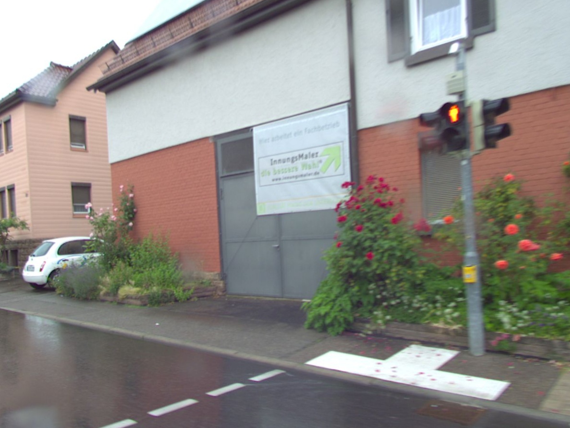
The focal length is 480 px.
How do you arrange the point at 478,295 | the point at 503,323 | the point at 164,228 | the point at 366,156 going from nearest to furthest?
the point at 503,323 < the point at 478,295 < the point at 366,156 < the point at 164,228

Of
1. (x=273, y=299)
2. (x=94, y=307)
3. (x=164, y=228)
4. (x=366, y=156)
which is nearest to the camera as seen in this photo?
(x=366, y=156)

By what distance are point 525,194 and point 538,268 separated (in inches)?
34.6

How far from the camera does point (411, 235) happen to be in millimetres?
6592

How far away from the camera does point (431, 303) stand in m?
6.92

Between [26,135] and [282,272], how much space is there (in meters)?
13.5

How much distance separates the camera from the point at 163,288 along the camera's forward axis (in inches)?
428

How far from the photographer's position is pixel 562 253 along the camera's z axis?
5.79 meters

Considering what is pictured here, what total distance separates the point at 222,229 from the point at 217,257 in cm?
73

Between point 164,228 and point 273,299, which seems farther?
point 164,228

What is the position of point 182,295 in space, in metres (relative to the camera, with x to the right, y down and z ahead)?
(-2.36, 1.81, 10.78)

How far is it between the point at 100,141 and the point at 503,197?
17822 millimetres

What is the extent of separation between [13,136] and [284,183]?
46.3ft

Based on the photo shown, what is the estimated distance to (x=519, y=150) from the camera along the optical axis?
7.58 m

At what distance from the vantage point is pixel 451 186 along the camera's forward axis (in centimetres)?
831

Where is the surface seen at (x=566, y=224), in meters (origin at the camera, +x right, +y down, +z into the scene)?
(3.83, 0.15, 6.96)

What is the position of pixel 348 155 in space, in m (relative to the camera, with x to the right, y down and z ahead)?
(1.17, -1.07, 9.28)

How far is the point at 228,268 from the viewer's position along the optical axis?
446 inches

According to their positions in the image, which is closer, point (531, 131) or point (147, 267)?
point (531, 131)

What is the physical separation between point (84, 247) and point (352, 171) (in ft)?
24.4

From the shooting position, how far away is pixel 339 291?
747 cm

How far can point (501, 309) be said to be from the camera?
6608 millimetres

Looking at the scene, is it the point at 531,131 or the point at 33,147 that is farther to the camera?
the point at 33,147
